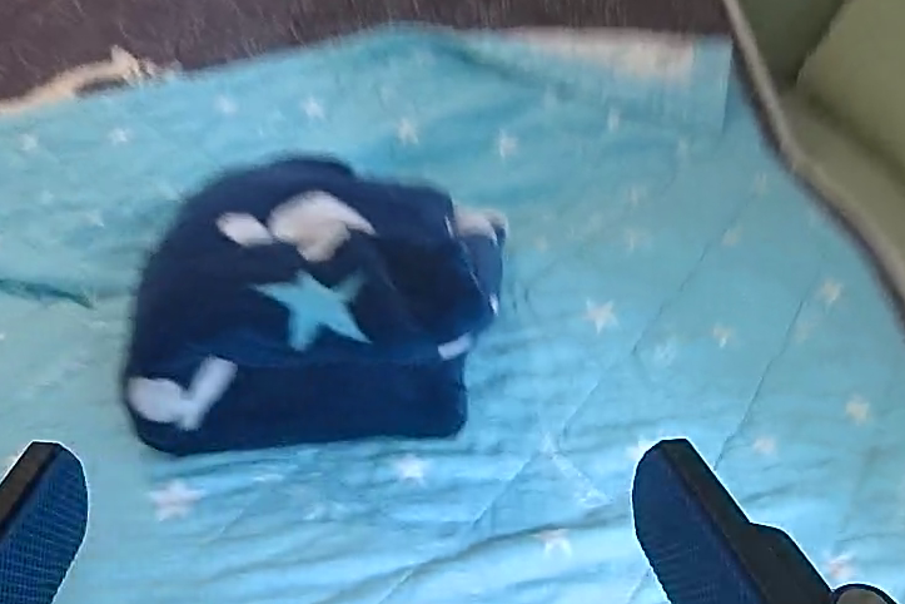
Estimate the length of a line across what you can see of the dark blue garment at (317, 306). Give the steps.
Physical size ≈ 18.3 cm
Opposite edges: (135, 306), (496, 306)
Apparent size = 496 - 135 = 361 px
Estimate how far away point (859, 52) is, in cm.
84.4
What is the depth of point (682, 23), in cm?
85.2
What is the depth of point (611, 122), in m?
0.798
